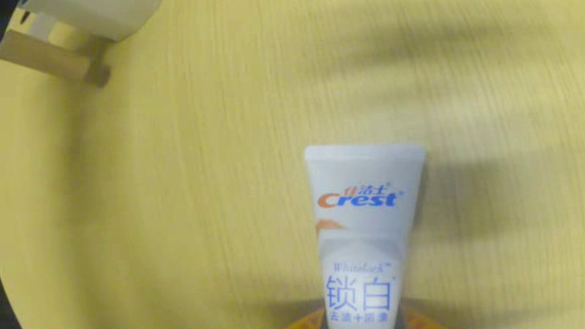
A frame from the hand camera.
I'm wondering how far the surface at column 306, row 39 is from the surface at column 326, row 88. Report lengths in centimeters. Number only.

3.3

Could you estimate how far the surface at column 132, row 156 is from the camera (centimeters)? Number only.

19.3

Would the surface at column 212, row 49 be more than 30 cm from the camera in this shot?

no

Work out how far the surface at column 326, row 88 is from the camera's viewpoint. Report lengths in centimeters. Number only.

14.6

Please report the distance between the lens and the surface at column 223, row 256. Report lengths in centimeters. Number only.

16.0

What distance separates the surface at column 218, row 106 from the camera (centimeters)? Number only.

16.9

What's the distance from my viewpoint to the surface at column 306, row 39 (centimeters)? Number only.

15.3

